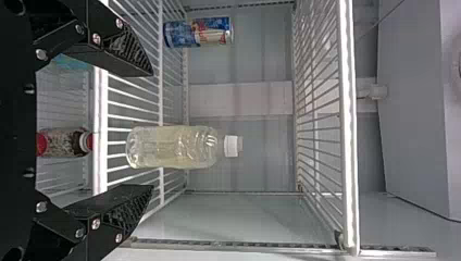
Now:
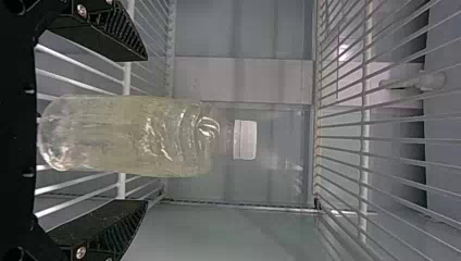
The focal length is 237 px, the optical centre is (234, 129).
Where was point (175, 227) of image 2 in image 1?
[196, 206]
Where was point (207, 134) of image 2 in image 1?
[210, 144]
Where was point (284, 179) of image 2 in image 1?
[276, 172]
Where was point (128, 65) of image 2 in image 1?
[161, 102]
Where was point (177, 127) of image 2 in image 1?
[194, 142]
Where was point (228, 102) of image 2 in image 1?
[230, 116]
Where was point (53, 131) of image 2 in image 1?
[132, 147]
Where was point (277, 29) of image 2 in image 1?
[264, 59]
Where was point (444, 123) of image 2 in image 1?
[389, 123]
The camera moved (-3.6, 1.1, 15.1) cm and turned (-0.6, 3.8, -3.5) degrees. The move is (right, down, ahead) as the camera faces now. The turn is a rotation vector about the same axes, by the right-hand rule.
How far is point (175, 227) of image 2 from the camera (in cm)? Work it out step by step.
In image 1: (196, 206)
Lens distortion: small
Corrected for the turn = (196, 206) rotated by (0.6, -3.8, 3.5) degrees = (175, 201)
Disparity in y = 201 - 227 = -26 px
Pixels from centre = 201 - 129 = 72 px
Depth = (focal length × move down - pixels from centre × move ahead) / disparity = (237 × 1.1 - 72 × 15.1) / (-26) = (260.7 - 1087.2) / (-26) = -826.5 / (-26) = 31.8 cm
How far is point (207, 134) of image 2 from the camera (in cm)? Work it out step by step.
In image 1: (210, 144)
Lens distortion: small
Corrected for the turn = (210, 144) rotated by (0.6, -3.8, 3.5) degrees = (193, 140)
Disparity in x = 193 - 207 = -14 px
Pixels from centre = 193 - 234 = -41 px
Depth = (focal length × move right - pixels from centre × move ahead) / disparity = (237 × (-3.6) - (-41) × 15.1) / (-14) = (-853.2 - (-619.1)) / (-14) = -234.1 / (-14) = 16.7 cm
